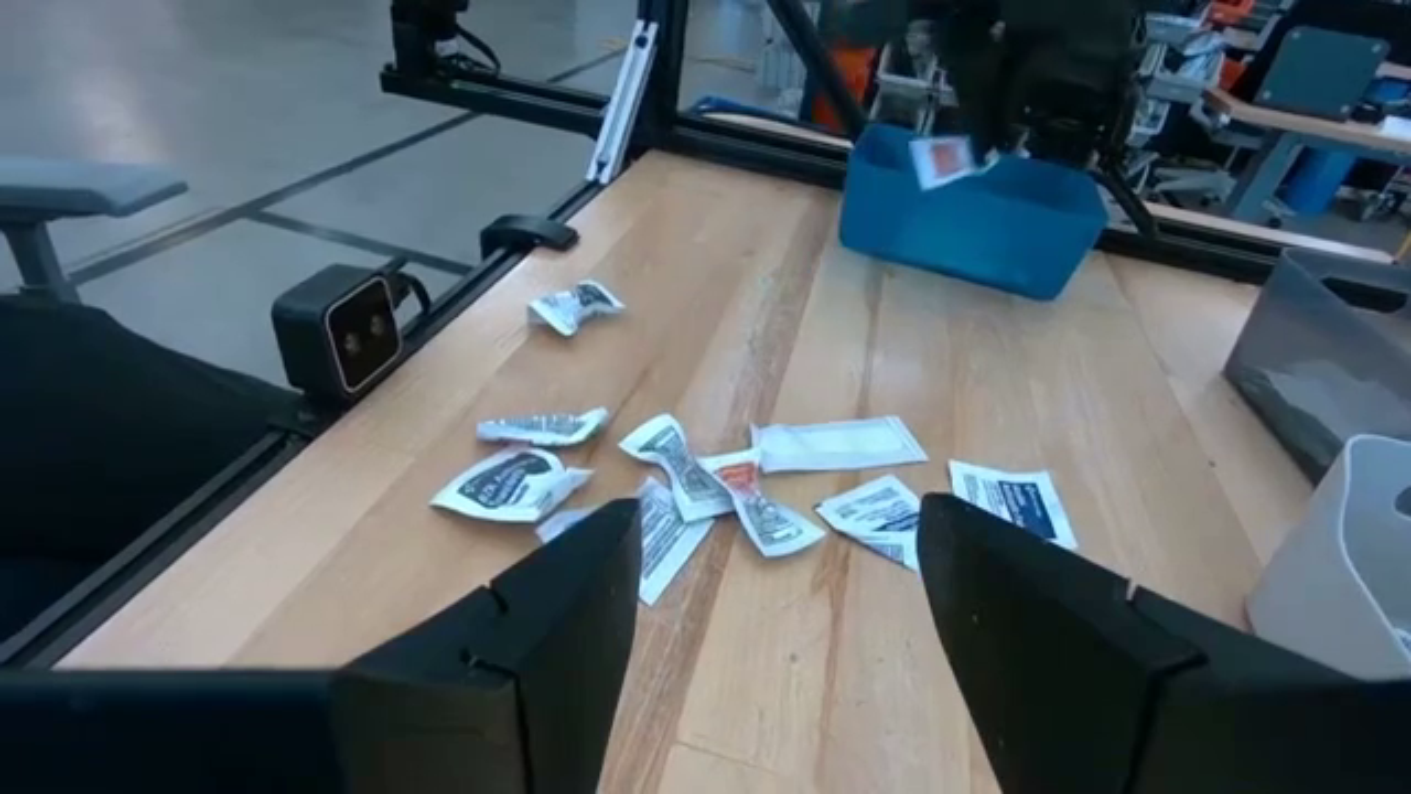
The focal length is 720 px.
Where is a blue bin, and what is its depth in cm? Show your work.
Location: (1002, 230)
Endpoints: (847, 179), (1094, 244)
Apparent size = sqrt((1094 - 847)**2 + (244 - 179)**2) = 255 px
Real size ~ 17.6 cm
Distance from the camera = focal length * real size / apparent size = 720 * 17.6 / 255 = 49.7 cm
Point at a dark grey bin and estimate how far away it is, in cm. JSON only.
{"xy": [1319, 360], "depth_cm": 38.9}
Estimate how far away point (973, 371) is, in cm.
42.9
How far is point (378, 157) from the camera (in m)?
2.645
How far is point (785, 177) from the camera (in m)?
0.658
